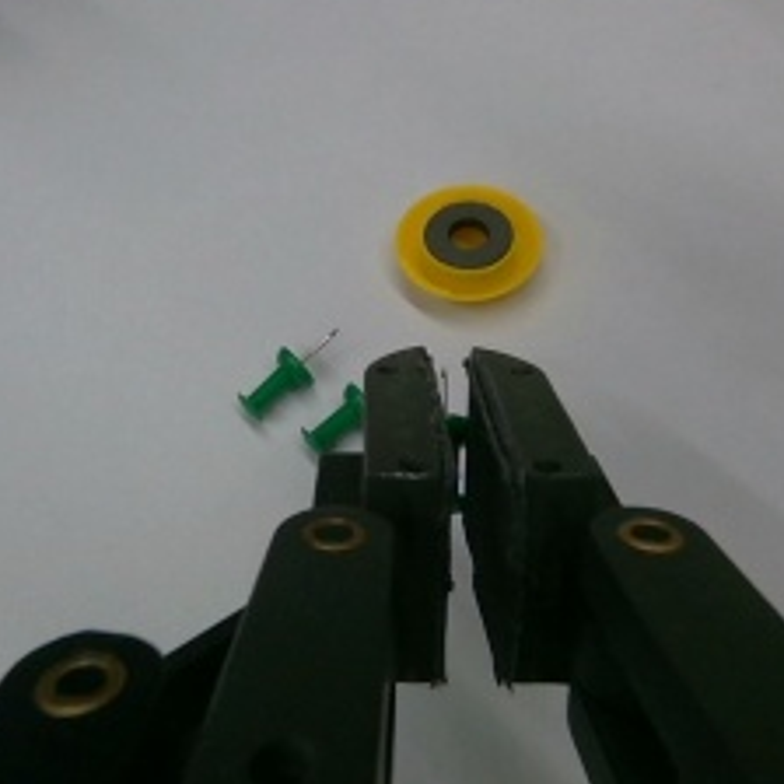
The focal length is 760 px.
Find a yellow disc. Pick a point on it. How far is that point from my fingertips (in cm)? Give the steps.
Where the fingertips would meet: at (443, 411), depth ~ 11.2 cm
Yellow disc: at (470, 243), depth ~ 15.2 cm
Forward = object depth - fingertip depth = 15.2 - 11.2 = 4.0 cm
Right of the fingertips ~ 0.9 cm
Down from the fingertips ~ -3.1 cm
Distance = sqrt(forward**2 + right**2 + down**2) = sqrt(4.0**2 + 0.9**2 + (-3.1)**2) = 5.1 cm
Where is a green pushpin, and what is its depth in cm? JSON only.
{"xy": [288, 376], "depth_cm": 14.1}
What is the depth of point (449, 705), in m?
0.114
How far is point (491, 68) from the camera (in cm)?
18.5
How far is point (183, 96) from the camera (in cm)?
19.0
